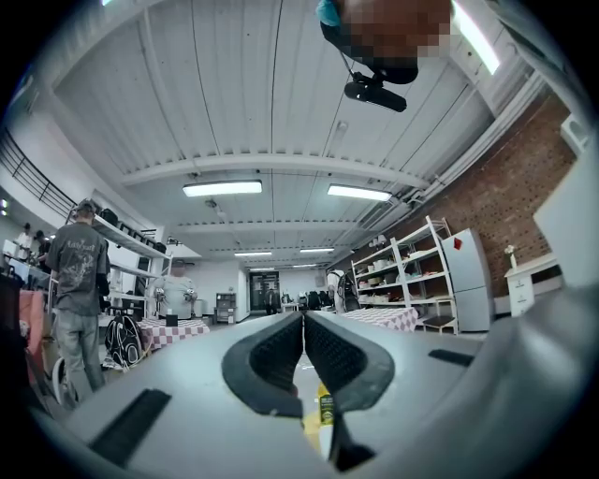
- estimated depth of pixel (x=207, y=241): 4.0 metres
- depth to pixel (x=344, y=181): 2.4 metres
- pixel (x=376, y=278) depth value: 3.5 metres
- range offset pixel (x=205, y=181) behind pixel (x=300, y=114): 0.7 metres
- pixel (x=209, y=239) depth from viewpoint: 3.9 metres
